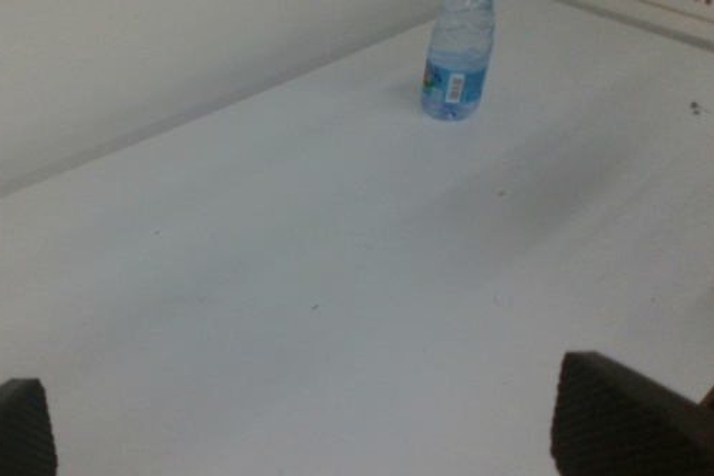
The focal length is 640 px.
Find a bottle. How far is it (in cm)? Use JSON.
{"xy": [456, 64], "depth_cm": 68.0}
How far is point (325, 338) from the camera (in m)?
0.500
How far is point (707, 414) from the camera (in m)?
0.090
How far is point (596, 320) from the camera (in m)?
0.509
